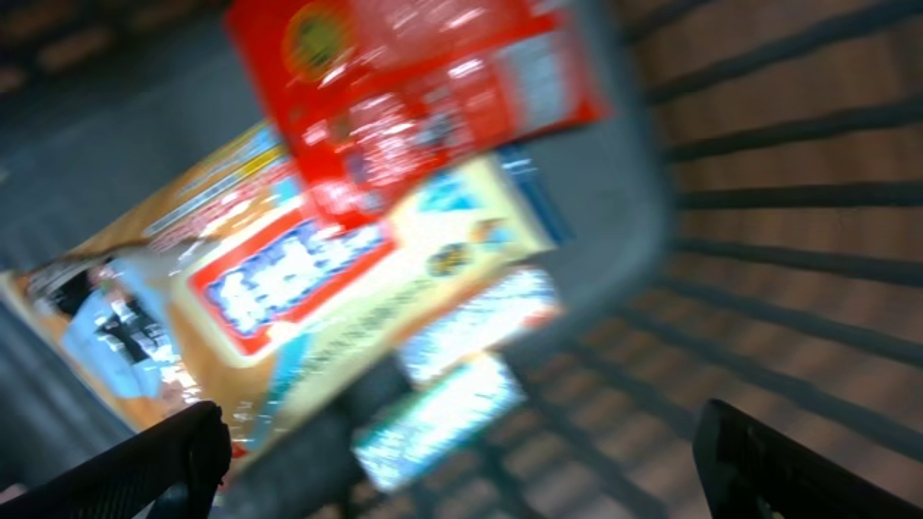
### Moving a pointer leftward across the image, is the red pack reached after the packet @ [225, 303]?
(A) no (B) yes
A

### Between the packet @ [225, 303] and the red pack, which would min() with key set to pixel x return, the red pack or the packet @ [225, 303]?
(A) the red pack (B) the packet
B

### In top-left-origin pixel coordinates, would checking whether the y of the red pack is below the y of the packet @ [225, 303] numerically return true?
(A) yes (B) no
A

